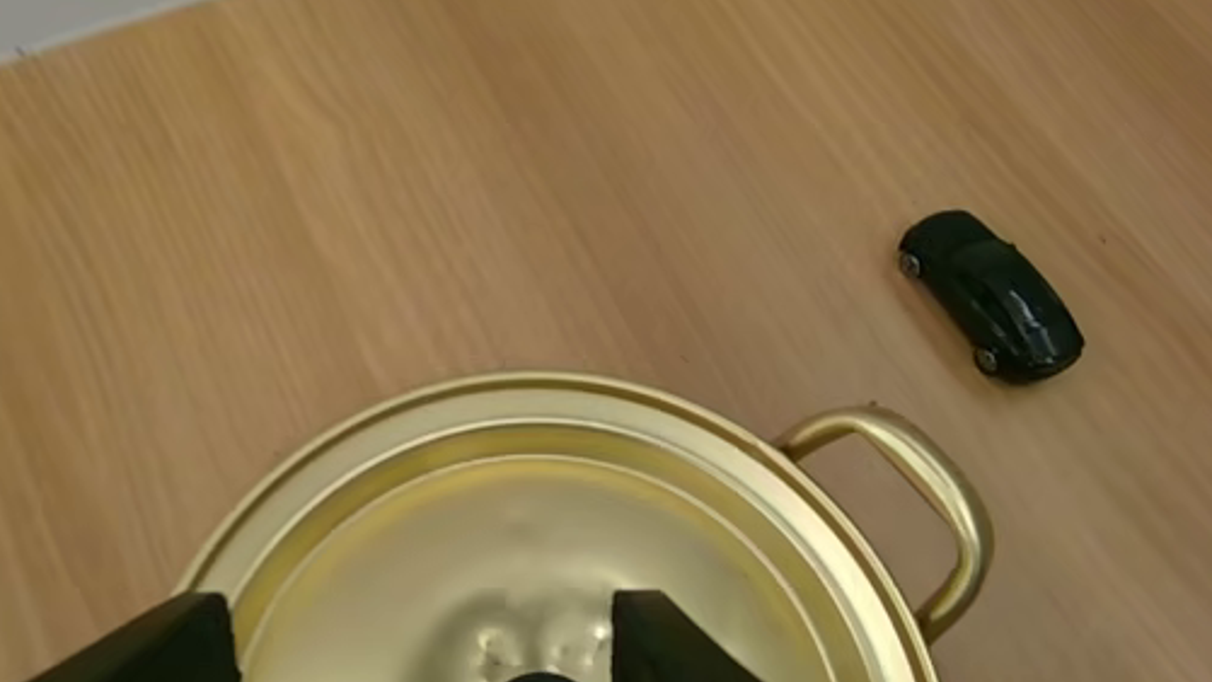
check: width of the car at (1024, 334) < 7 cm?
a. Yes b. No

a.

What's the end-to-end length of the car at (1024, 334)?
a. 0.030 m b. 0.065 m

b.

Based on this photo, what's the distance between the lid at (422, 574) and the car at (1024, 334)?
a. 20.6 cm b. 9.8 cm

a.

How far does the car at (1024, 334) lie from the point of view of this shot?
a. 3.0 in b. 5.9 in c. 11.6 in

c.

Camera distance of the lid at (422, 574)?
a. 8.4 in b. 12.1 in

a.

